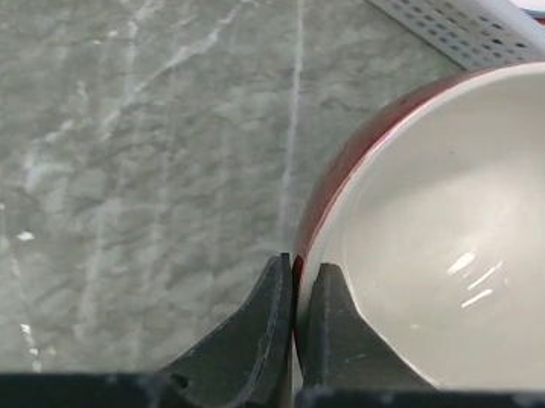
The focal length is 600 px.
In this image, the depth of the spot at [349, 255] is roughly 17 centimeters.
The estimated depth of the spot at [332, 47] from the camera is 41 centimeters.
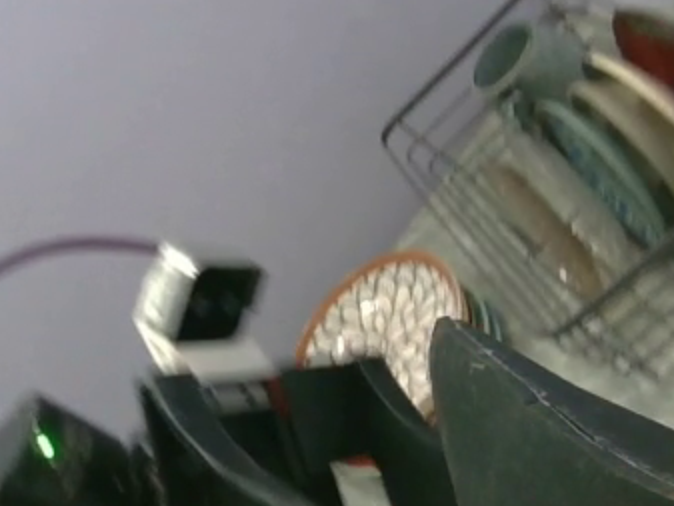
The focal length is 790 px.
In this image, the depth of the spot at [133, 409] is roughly 89 centimeters.
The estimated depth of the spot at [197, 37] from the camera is 83 centimeters.
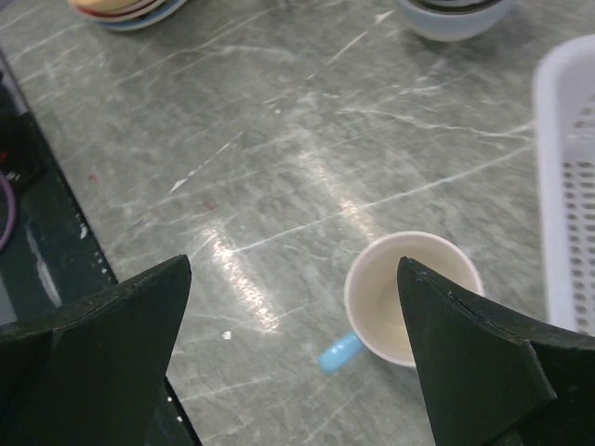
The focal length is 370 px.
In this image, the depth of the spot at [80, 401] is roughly 8 centimeters.
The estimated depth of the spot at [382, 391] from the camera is 31 centimeters.
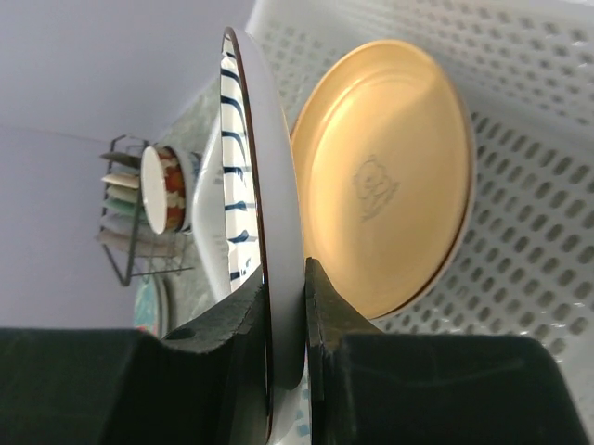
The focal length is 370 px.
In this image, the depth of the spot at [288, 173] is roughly 11 centimeters.
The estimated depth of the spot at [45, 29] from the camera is 53 centimeters.
